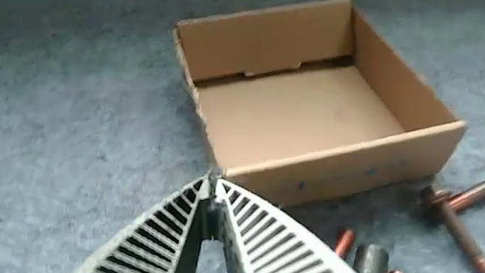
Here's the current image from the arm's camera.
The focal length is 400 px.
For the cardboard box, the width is 16.2 centimetres.
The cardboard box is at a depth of 31.8 centimetres.
